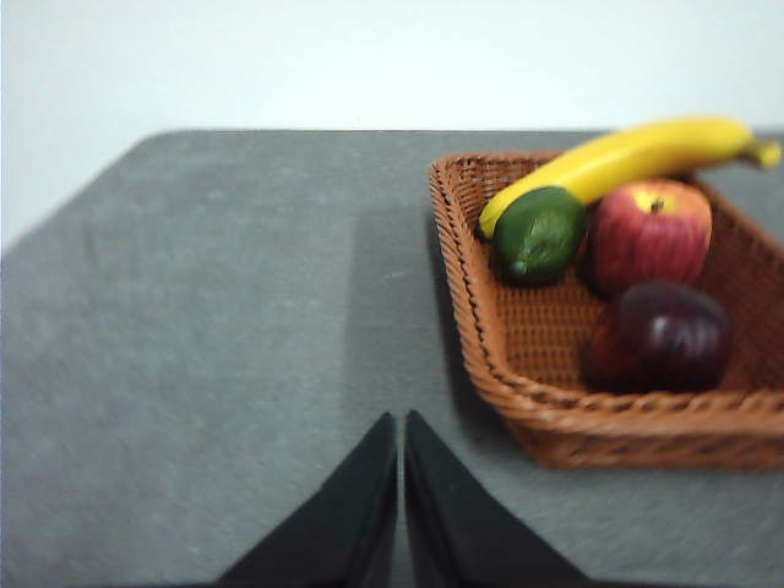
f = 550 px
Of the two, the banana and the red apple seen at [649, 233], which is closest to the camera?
It looks like the red apple is nearer.
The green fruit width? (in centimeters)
I'd say 5.4 cm.
